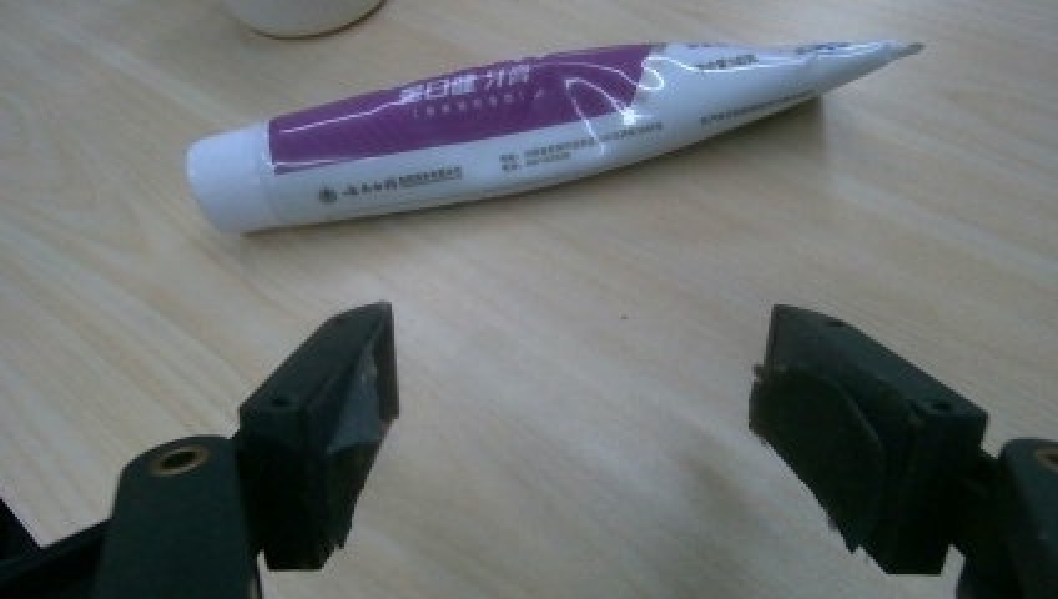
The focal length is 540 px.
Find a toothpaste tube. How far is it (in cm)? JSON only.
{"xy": [505, 128], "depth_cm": 14.9}
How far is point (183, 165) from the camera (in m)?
0.183
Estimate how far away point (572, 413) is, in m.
0.129
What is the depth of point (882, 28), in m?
0.197
